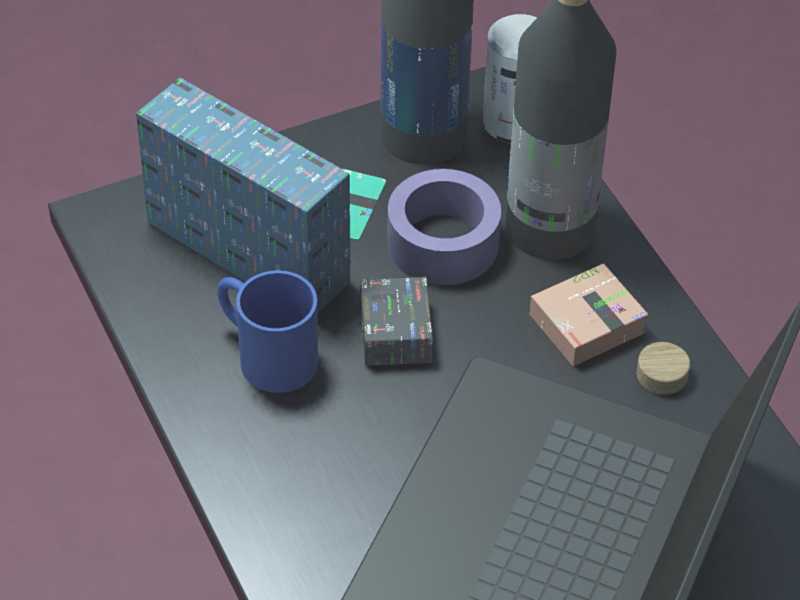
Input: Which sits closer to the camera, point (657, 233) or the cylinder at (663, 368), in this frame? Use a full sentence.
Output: In this photo, of point (657, 233) and the cylinder at (663, 368), the one closer to the camera is the cylinder at (663, 368).
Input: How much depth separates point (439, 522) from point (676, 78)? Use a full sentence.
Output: The offset in depth of point (676, 78) relative to point (439, 522) is 1.52 metres.
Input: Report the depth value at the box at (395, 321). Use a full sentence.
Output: The box at (395, 321) has a depth from the camera of 1.98 metres.
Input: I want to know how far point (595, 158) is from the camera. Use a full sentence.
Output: The estimated depth of point (595, 158) from the camera is 1.99 metres.
